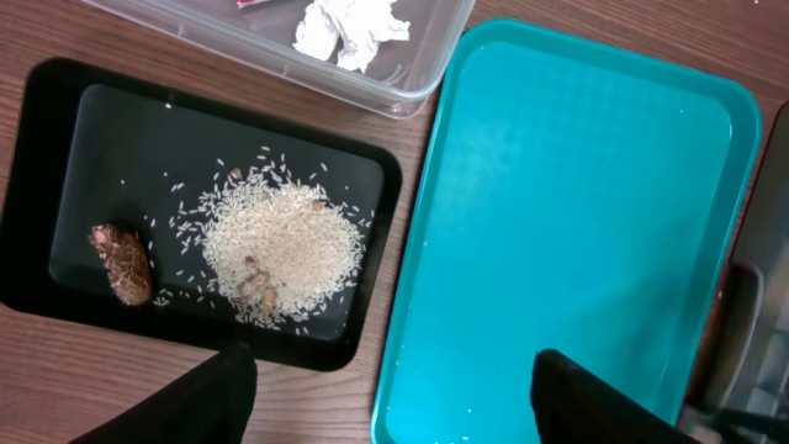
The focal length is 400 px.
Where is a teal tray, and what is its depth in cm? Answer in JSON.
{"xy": [593, 149], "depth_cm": 36.8}
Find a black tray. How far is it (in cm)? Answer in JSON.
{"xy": [114, 128], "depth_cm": 31.5}
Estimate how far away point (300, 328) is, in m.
0.35
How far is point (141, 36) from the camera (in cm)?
31.1
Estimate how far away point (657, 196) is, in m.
0.38
